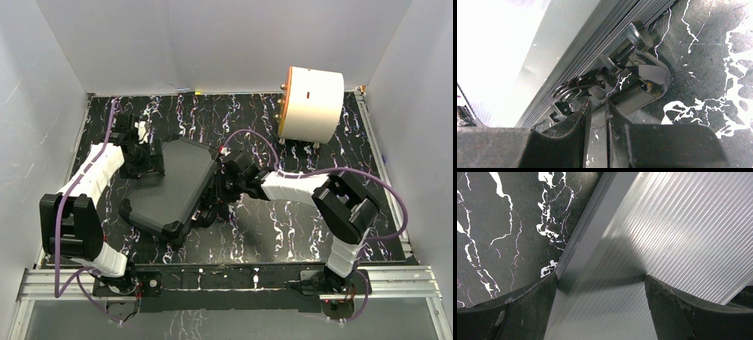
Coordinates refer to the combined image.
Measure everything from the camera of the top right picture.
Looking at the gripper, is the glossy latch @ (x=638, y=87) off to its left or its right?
Going by the photo, right.

